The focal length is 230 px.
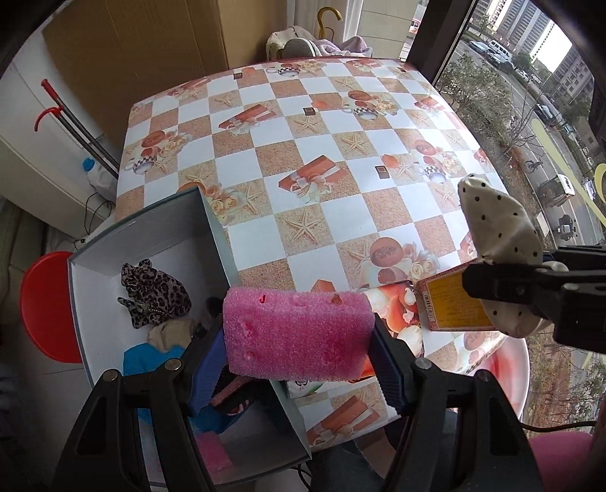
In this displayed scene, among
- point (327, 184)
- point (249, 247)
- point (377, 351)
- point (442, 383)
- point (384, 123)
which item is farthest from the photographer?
point (384, 123)

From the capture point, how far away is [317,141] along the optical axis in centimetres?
35.0

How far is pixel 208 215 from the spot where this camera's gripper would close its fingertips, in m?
0.143

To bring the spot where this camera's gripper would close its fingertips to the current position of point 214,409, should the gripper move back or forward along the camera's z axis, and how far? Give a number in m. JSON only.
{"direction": "forward", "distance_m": 0.068}

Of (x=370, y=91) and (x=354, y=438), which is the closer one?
(x=354, y=438)

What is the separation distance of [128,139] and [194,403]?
20.46 inches

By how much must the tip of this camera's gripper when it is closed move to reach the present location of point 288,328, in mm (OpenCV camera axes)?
(-4, -4, -32)

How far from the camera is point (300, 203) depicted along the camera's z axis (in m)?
0.318

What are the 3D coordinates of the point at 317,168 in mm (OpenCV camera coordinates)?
(31, -138, 336)

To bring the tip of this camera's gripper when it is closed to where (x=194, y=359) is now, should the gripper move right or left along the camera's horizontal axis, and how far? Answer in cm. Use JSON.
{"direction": "left", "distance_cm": 3.9}

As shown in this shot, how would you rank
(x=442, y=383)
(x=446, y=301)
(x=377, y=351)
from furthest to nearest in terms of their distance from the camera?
(x=446, y=301)
(x=377, y=351)
(x=442, y=383)

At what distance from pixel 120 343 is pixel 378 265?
0.375 m

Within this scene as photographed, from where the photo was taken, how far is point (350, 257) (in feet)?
0.988

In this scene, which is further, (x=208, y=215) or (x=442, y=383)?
(x=208, y=215)

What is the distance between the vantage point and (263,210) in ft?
1.029

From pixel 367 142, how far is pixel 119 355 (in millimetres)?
507

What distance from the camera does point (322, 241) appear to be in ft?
1.001

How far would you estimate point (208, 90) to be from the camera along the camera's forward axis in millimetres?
378

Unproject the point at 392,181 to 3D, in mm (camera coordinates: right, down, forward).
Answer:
(153, -124, 337)

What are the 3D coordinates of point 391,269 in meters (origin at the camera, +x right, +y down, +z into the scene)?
(0.128, 0.015, 0.300)

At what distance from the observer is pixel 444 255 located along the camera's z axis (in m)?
0.309

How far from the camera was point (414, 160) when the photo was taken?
0.352 metres

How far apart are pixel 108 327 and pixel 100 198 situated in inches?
37.63

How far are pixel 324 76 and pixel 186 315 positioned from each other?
0.540 meters

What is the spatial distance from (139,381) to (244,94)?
49.5 cm

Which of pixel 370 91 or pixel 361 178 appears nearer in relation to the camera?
pixel 361 178

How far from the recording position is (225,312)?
0.099 m
